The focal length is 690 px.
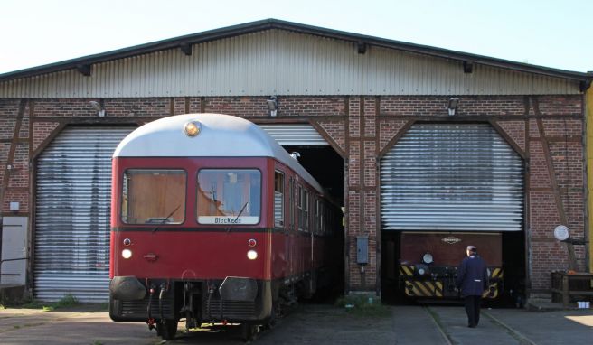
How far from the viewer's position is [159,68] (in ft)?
54.1

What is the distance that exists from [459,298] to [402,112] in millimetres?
4921

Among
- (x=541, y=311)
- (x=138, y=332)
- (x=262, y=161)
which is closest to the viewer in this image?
(x=262, y=161)

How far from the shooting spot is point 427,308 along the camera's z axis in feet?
52.9

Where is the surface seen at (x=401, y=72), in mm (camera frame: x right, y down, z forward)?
(2477, -2349, 16172)

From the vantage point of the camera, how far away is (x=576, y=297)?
15125 mm

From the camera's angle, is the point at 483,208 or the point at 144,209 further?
the point at 483,208

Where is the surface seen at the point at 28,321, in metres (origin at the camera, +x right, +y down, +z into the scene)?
(-4.92, 2.73, 12.62)

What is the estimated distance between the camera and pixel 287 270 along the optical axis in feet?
35.0

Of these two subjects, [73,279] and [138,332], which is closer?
[138,332]

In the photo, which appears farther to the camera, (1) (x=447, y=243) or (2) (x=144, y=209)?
(1) (x=447, y=243)

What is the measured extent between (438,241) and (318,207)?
3.28 meters

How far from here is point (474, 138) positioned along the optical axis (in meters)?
16.2

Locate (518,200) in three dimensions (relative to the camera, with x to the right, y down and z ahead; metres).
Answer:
(5.17, 0.64, 16.02)

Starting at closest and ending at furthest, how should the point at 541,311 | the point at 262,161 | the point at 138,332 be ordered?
the point at 262,161 → the point at 138,332 → the point at 541,311

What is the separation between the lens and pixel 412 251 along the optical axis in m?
16.7

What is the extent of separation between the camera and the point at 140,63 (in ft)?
54.2

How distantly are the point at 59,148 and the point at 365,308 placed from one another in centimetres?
829

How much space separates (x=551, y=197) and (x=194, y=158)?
986 cm

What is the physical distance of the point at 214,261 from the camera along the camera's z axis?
8.86m

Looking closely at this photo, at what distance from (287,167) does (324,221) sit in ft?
23.2

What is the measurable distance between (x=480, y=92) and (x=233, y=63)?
5.84m

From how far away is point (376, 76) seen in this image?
16.2 m
